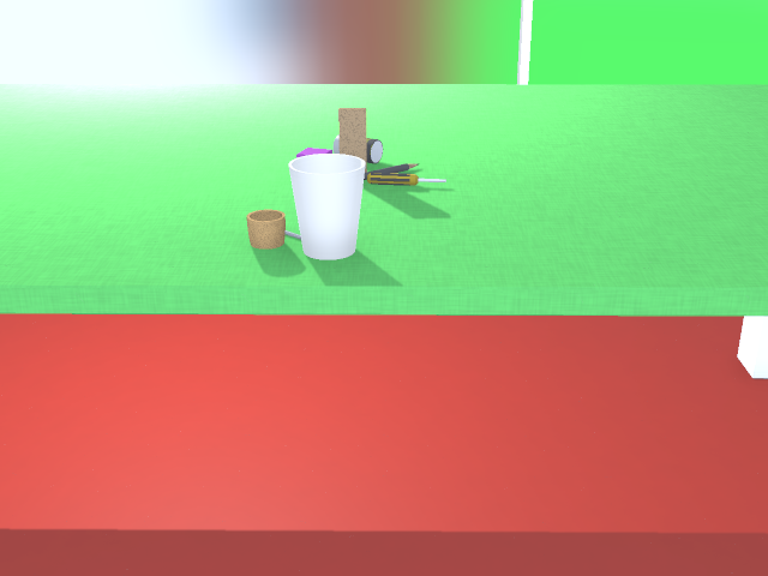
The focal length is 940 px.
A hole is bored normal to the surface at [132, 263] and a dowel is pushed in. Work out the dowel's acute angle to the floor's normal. 0°
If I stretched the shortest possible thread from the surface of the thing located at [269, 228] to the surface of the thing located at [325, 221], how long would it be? 2 cm
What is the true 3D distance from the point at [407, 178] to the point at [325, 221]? 27 cm
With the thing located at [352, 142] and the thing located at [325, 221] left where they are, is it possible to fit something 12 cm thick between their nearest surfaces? yes
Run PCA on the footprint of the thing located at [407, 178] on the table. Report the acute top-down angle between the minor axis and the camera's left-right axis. 82°
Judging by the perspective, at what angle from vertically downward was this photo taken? 67°
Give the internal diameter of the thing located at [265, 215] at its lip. 3 cm
